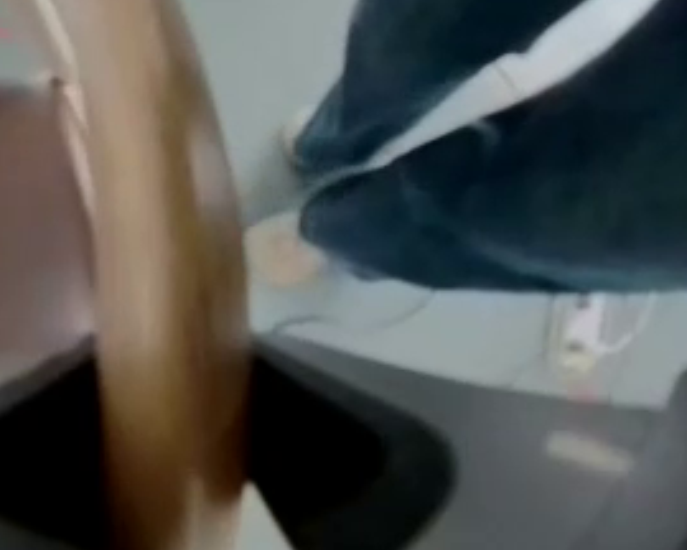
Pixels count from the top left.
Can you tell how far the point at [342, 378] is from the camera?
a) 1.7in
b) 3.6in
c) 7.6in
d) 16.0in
b)
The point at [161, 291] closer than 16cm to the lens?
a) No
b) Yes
b)
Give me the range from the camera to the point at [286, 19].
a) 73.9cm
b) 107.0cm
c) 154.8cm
a)
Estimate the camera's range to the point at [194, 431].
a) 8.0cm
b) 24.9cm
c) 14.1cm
a)
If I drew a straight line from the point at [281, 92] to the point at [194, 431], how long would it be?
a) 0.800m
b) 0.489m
a)
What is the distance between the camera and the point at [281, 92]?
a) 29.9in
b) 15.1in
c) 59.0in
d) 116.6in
a)
